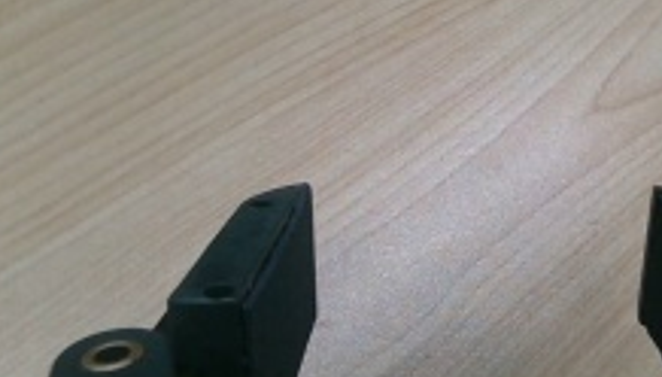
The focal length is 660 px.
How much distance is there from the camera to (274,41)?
0.180m

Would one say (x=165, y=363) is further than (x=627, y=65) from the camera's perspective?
No

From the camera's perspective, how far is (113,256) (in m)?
0.145

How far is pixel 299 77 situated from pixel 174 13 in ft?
0.145

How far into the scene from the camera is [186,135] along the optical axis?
163 millimetres

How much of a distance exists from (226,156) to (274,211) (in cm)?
6.9

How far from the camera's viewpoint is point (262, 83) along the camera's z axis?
0.561ft

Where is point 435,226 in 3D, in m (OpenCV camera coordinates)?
(0.023, 0.008, 0.141)

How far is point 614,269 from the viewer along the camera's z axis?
0.131 metres

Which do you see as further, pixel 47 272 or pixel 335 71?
pixel 335 71

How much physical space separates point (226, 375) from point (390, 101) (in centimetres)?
10.4

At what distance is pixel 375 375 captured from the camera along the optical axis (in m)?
0.124

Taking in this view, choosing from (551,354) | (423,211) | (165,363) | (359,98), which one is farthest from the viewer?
(359,98)

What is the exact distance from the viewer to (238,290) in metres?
0.073

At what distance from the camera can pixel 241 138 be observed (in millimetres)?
161

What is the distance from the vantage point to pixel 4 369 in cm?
13.3

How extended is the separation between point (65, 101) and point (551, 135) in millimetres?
120

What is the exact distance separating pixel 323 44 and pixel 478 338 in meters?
0.091

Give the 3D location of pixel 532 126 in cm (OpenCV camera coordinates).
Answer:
(4.9, -1.5, 15.5)

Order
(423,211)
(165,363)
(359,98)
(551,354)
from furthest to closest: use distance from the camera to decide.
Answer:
(359,98)
(423,211)
(551,354)
(165,363)

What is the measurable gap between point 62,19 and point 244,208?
125 mm

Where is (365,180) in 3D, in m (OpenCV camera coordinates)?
(0.008, -0.002, 0.150)

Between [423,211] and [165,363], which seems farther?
[423,211]
